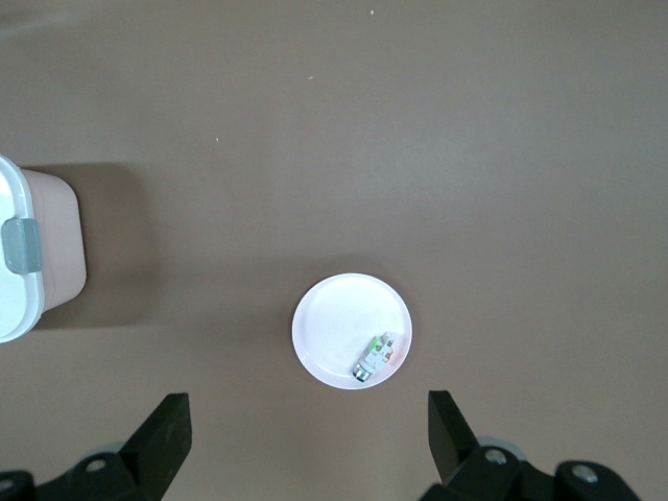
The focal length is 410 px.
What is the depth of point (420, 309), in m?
0.628
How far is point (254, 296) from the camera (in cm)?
63.3
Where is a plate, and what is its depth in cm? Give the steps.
Pixel: (349, 308)
Opposite edges: (292, 331), (411, 331)
Size in the image = 411 − 292 = 119 px
Physical size ≈ 18.3 cm
Distance = focal length × physical size ÷ size in the image = 410 × 18.3 ÷ 119 = 63.1 cm
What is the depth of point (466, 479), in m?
0.096
